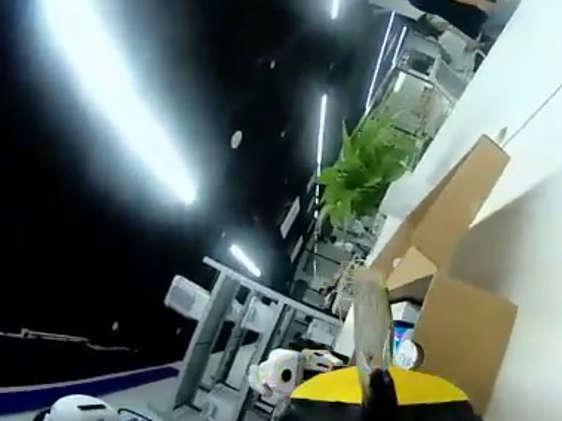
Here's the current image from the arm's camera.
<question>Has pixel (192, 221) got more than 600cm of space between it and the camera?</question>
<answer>No.</answer>
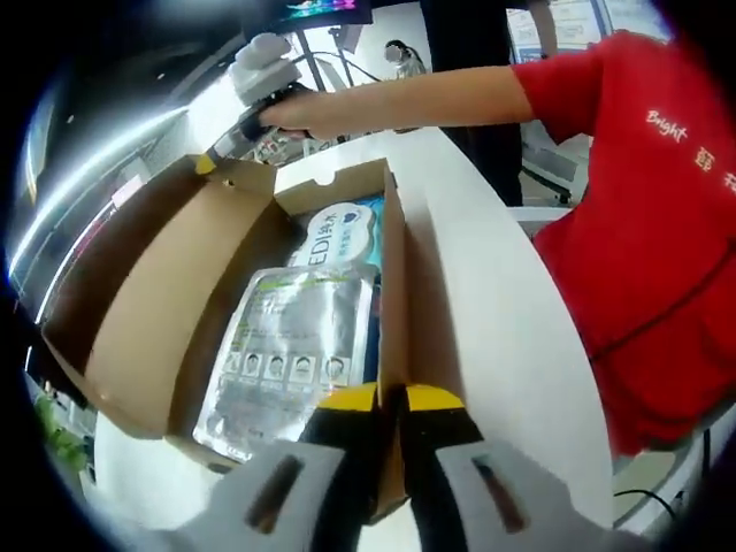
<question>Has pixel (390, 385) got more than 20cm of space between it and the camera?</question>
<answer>No.</answer>
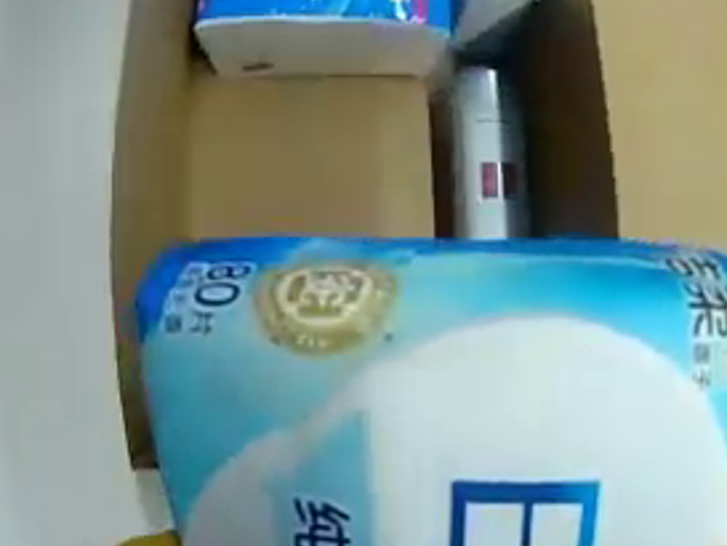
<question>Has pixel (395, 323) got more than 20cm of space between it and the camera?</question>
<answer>No.</answer>
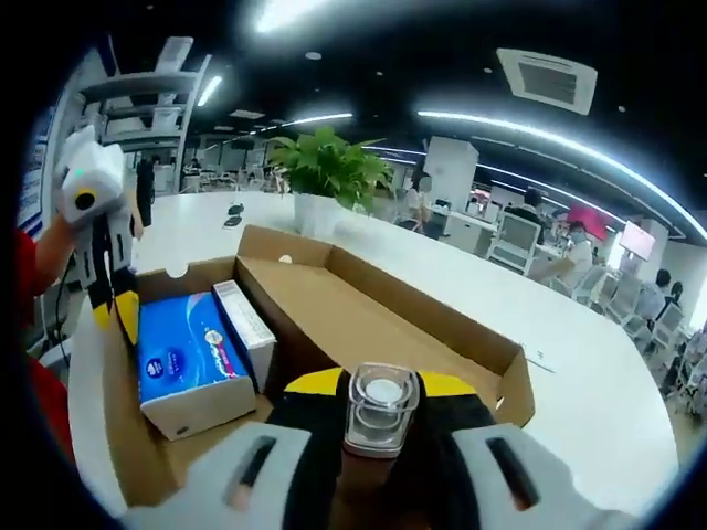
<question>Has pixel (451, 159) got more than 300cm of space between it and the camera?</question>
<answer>Yes.</answer>
